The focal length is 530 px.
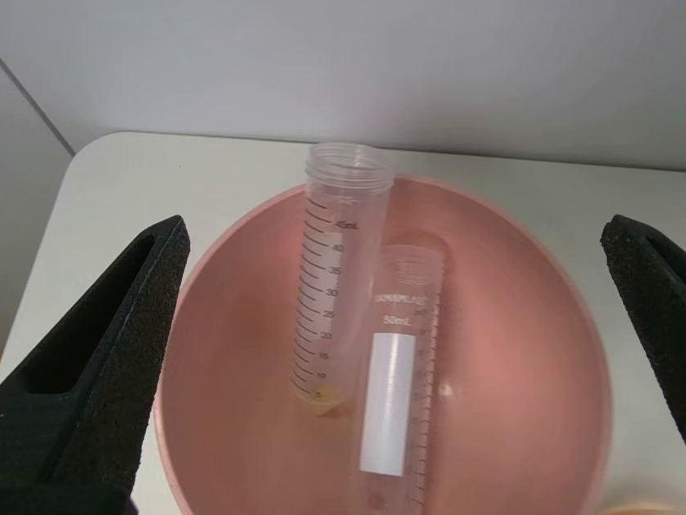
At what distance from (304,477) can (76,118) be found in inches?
8.78

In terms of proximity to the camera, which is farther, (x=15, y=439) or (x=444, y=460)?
(x=444, y=460)

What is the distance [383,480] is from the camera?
0.188 meters

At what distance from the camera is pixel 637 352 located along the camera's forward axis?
25.3 cm

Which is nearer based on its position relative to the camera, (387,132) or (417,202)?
(417,202)

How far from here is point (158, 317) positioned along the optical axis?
10.4cm

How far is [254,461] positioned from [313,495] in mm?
29

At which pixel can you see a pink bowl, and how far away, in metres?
[531,352], 0.207 metres

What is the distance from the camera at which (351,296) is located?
8.51 inches

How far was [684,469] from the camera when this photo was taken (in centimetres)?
23.2

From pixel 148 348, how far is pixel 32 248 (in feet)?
1.444

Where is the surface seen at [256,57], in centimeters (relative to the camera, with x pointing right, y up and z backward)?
(-3.9, 9.2, -24.0)

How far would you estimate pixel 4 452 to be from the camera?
66 mm

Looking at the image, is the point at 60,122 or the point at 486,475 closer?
the point at 486,475

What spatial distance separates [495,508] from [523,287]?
0.268ft

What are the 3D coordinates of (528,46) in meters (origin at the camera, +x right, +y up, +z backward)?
(0.081, 0.091, -0.223)

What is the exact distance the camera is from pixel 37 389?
77 mm

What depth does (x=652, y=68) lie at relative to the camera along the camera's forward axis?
0.752ft
